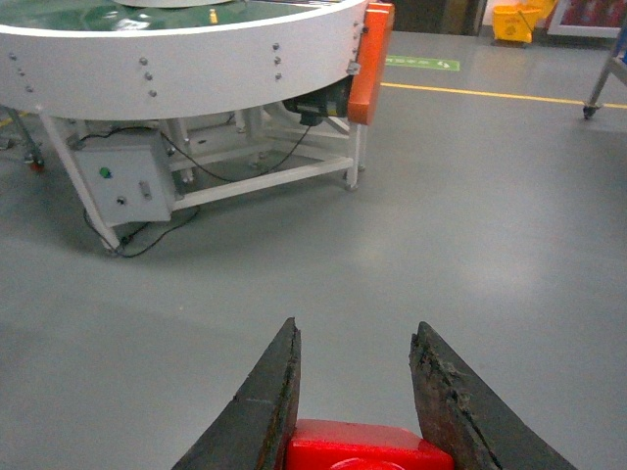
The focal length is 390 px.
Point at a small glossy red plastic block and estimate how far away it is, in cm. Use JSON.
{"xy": [320, 445], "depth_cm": 7.9}
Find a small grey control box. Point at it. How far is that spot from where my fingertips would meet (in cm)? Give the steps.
Where the fingertips would meet: pixel (354, 333), depth ≈ 10.1 cm
Small grey control box: pixel (124, 166), depth ≈ 134.1 cm
Forward = object depth - fingertip depth = 134.1 - 10.1 = 124.0 cm
Right of the fingertips ≈ -67.7 cm
Down from the fingertips ≈ -29.0 cm
Total distance = √(forward² + right² + down²) = √(124.0² + (-67.7)² + (-29.0)²) = 144.2 cm
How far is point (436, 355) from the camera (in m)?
0.08
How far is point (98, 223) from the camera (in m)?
1.48
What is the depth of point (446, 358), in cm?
8.1
